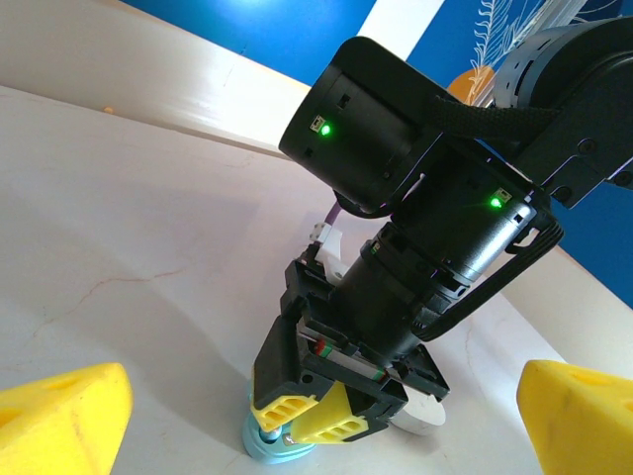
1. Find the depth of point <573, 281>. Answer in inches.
about 28.4 in
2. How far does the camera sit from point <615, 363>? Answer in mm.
about 663 mm
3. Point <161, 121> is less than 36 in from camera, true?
yep
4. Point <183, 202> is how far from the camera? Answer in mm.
about 441 mm
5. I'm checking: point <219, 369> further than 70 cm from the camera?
nope
